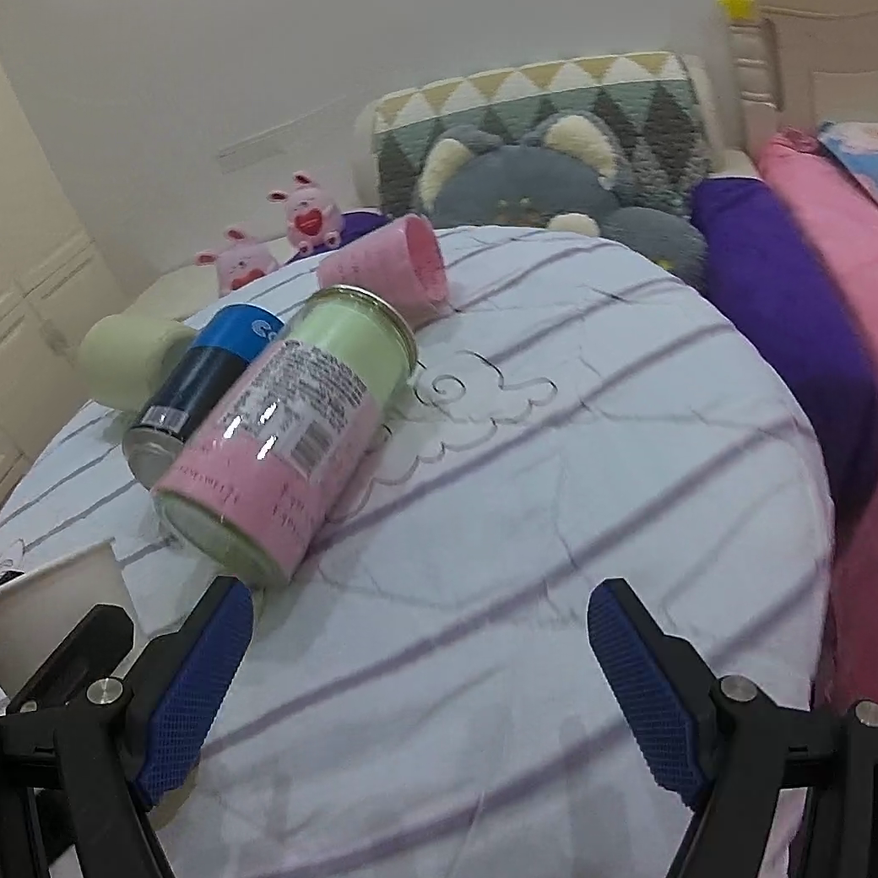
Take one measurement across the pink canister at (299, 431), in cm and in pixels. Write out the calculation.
Actual span ≈ 6.0 cm
Endpoints: (234, 385), (354, 470)
Span in the image = √((354 - 234)² + (470 - 385)²) = 147 px
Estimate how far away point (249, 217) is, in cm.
142.3
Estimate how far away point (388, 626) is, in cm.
17.5
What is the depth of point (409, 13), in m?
0.84
